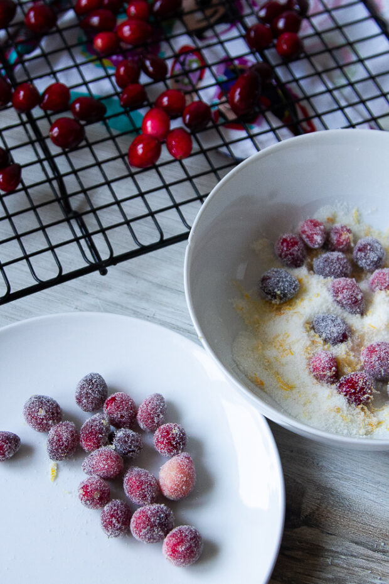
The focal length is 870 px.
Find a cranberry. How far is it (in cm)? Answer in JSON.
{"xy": [152, 523], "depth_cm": 30.8}
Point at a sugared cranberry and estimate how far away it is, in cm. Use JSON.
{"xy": [177, 476], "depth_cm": 31.5}
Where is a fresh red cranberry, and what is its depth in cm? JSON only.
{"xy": [245, 93], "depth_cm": 38.5}
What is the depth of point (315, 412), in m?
0.313
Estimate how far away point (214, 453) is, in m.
0.330
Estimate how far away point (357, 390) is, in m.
0.315
